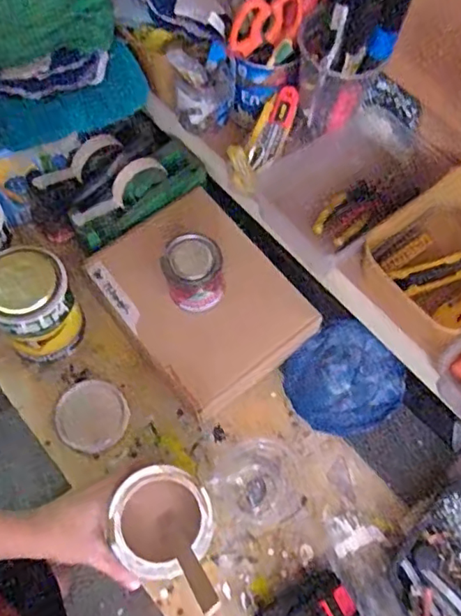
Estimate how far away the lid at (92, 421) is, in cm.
72.7
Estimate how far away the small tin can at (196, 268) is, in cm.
68.4
